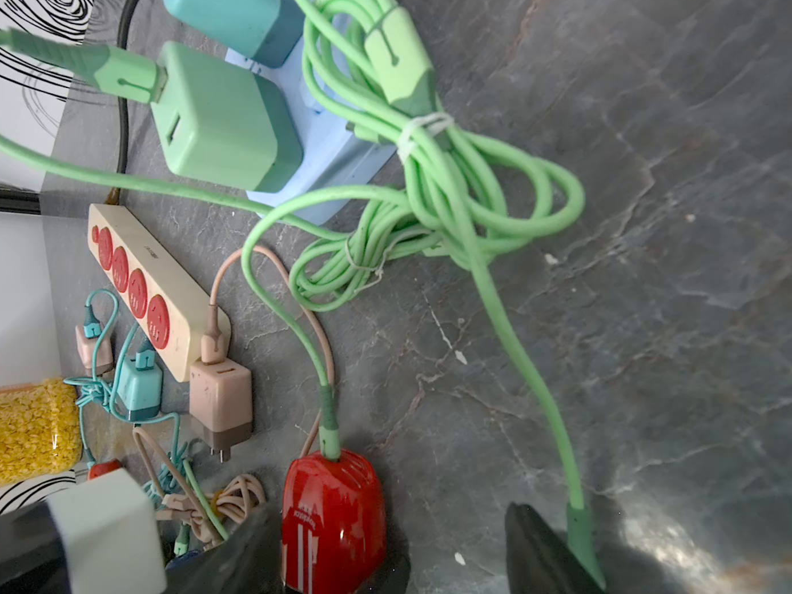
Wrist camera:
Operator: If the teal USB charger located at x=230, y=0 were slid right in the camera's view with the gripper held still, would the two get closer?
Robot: Yes
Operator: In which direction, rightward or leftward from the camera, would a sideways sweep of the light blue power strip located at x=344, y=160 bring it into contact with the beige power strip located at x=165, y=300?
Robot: Leftward
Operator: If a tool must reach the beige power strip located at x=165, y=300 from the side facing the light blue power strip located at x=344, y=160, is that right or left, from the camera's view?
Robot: Right
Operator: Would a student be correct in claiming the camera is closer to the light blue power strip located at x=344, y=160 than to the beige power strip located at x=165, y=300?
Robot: Yes
